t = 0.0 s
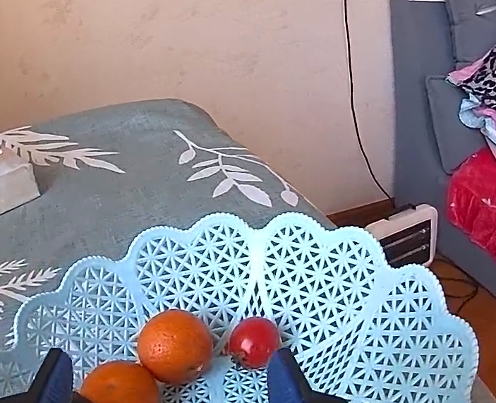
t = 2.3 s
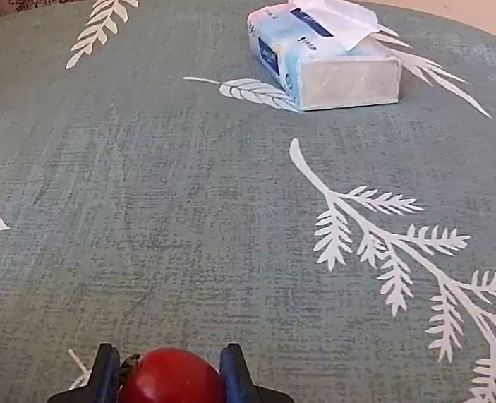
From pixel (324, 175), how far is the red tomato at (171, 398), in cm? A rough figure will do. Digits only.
20

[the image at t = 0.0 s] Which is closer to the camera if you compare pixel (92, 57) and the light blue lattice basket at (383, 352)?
light blue lattice basket at (383, 352)

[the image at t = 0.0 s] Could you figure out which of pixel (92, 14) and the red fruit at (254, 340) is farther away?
pixel (92, 14)

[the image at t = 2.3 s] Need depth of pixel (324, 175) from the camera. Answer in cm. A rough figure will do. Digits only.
27

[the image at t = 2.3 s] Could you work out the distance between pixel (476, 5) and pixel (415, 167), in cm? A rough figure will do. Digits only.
102

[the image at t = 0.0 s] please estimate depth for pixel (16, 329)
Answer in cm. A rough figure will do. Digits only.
19

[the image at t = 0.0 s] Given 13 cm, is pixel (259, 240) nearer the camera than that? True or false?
False.

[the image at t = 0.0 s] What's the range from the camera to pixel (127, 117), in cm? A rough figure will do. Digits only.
59

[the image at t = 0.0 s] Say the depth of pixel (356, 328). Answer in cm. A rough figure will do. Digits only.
21

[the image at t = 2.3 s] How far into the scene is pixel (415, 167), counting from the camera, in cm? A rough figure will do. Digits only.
28

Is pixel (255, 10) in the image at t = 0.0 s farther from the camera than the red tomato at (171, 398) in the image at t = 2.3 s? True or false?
True.

